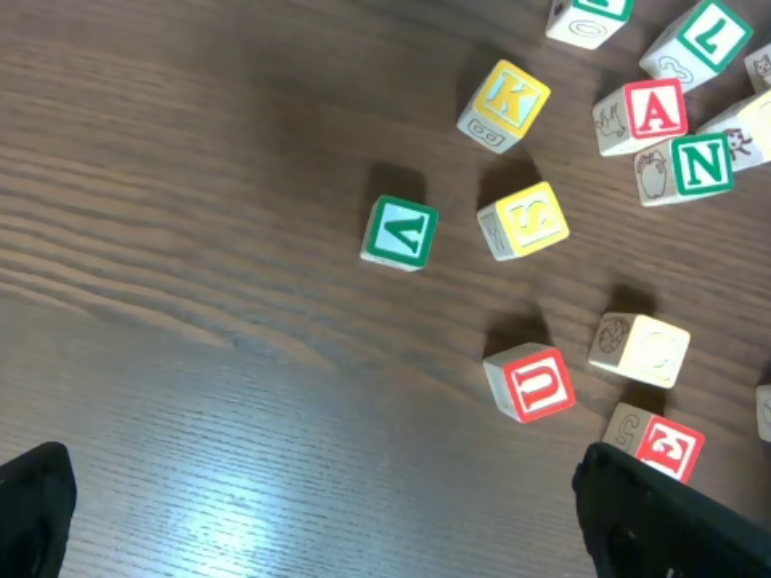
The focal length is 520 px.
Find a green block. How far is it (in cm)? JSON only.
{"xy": [400, 233], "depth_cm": 25.7}
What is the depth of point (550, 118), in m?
0.291
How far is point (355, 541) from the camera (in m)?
0.283
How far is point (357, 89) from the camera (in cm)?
28.9
